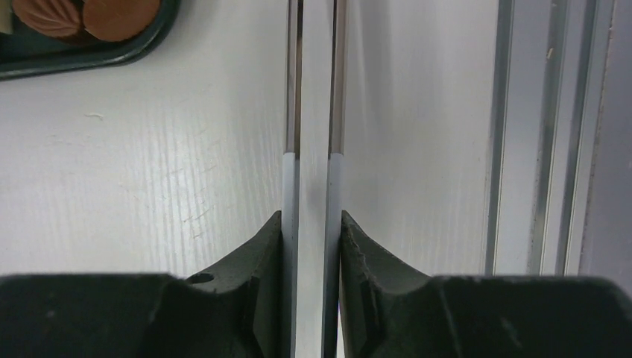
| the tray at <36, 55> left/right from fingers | left by 14 cm |
